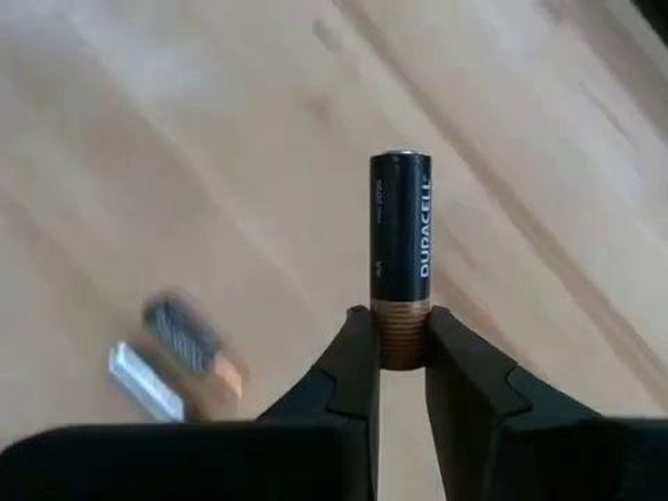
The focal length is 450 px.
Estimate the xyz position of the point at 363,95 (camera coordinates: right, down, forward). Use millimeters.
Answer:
(13, -65, 189)

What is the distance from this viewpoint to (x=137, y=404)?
19.6 centimetres

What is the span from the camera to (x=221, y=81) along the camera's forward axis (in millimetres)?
191

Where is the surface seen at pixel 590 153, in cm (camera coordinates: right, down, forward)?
(10.9, -4.1, 18.5)

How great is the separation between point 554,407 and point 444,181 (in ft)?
0.454

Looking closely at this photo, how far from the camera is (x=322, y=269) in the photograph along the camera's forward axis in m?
0.191

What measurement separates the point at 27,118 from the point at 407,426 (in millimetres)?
205

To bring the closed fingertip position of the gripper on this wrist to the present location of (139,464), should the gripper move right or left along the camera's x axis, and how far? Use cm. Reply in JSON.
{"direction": "left", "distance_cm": 3.2}

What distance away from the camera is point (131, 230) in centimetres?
19.4

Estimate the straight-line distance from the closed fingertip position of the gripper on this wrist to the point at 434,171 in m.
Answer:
0.099

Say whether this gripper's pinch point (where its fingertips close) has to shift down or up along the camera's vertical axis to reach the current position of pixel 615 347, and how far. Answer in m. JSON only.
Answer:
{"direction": "down", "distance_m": 0.023}

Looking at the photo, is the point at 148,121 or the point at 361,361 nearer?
the point at 361,361

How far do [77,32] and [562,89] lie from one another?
20.4cm

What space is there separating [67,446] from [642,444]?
0.044 m

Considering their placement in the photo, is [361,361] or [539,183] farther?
[539,183]

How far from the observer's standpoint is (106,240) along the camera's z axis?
0.639 ft

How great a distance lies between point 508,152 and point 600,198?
0.044m

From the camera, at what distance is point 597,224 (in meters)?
0.185

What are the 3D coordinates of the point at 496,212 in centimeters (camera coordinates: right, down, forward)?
(6.9, -1.6, 18.7)

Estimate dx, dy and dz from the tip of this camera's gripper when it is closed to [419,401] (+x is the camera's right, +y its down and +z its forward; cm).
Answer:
(1.9, 4.5, 8.3)

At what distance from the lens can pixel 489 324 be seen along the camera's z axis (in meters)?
0.188

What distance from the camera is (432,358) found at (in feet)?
0.295

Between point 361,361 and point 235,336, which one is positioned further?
point 235,336

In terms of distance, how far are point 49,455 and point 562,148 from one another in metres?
0.200

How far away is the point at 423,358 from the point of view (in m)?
0.095
